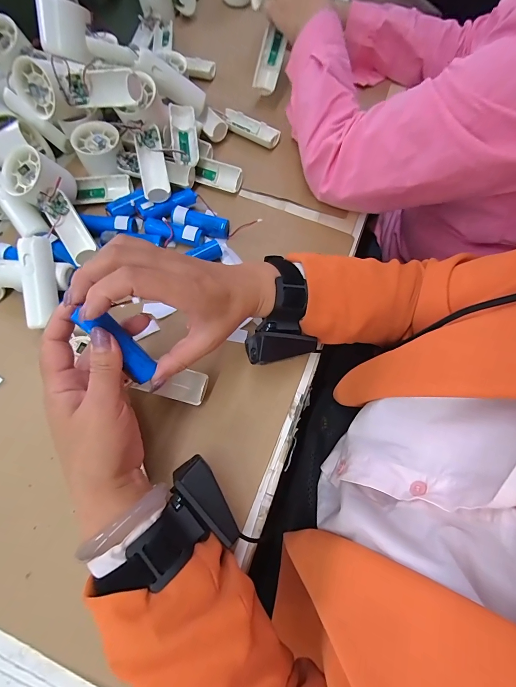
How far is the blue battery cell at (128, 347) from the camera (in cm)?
24.3
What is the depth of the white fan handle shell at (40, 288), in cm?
33.6
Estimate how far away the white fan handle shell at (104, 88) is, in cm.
36.8
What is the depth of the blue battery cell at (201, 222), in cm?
40.7
